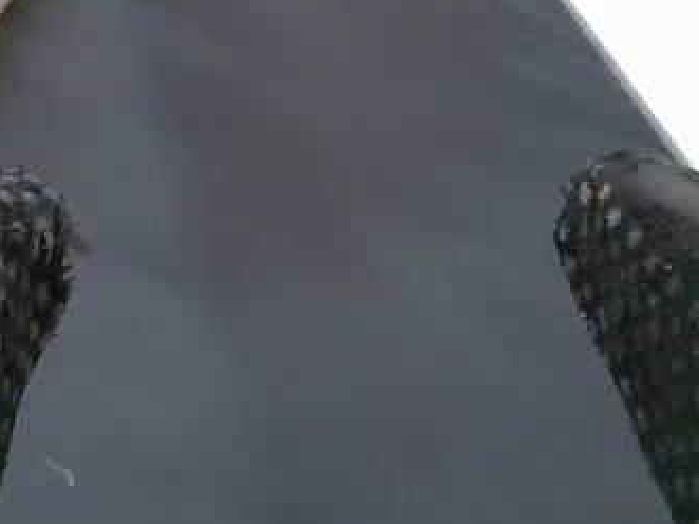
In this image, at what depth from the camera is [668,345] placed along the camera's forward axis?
0.084 metres

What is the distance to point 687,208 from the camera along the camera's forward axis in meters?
0.081

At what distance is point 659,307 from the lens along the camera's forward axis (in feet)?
0.279

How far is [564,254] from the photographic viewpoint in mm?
102

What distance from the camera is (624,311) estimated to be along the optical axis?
9.1cm

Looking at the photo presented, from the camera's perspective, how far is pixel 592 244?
95 millimetres

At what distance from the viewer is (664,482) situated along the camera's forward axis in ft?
0.280

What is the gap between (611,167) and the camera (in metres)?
0.092
